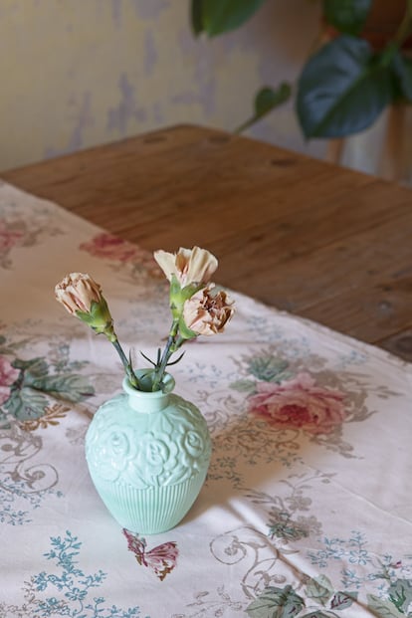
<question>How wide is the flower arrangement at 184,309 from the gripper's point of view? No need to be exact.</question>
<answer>Approximately 5 inches.</answer>
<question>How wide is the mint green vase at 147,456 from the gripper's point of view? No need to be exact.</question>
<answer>Somewhere near 4 inches.</answer>
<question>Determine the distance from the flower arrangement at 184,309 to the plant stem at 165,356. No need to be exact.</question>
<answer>Somewhere around 2 inches.</answer>
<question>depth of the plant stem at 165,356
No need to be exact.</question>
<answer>That's 40 inches.</answer>
